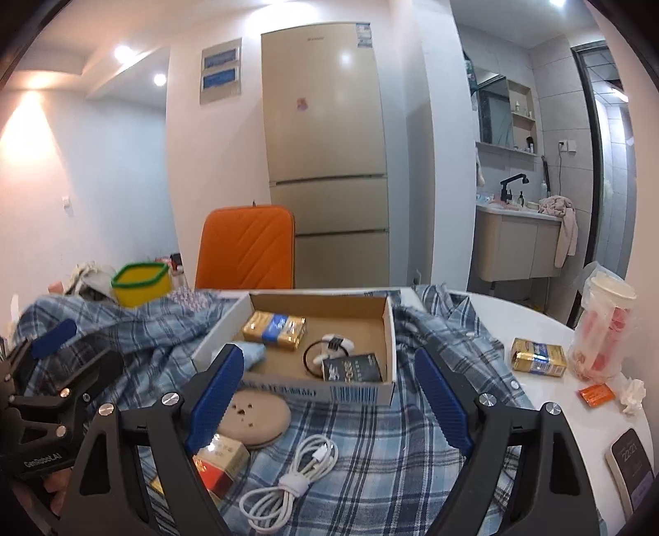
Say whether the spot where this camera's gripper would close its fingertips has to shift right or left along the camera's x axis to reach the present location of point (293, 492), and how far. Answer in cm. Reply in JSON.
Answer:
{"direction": "left", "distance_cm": 2.9}

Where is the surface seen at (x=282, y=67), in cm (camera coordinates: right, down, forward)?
(-20.9, -94.3, 83.0)

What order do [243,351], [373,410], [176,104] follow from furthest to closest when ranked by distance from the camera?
[176,104]
[243,351]
[373,410]

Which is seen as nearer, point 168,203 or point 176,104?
point 176,104

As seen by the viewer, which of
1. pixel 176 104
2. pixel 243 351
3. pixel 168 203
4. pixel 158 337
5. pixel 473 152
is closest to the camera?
pixel 243 351

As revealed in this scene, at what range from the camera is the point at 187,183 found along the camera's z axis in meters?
1.522

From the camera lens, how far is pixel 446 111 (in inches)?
37.03

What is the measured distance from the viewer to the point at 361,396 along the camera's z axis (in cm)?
24.2

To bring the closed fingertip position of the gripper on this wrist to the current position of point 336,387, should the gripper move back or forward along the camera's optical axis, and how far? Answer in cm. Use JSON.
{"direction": "forward", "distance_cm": 11.2}

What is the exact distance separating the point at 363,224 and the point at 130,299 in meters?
0.942

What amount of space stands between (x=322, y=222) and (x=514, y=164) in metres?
1.535

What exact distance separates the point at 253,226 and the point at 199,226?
1313 millimetres

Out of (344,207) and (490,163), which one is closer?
(344,207)

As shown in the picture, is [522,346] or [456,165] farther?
[456,165]

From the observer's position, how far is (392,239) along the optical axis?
5.487 feet

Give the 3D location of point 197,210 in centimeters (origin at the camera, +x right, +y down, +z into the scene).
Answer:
(-94.3, -48.5, 159.7)

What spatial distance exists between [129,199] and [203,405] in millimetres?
3303

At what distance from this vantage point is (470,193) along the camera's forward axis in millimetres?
1088

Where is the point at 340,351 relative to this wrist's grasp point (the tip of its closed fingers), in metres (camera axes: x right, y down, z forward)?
(0.013, 0.055, 0.178)

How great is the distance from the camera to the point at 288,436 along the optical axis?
0.215 metres

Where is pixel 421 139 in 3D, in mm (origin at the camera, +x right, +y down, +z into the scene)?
(503, -754, 1160)

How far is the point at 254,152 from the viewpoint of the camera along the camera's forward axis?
1.444 metres

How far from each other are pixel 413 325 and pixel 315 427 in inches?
7.79

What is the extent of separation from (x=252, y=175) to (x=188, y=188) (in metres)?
0.512

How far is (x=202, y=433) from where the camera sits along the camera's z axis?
6.3 centimetres

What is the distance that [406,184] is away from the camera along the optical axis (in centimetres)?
152.6

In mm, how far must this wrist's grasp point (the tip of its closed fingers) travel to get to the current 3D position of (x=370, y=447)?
145
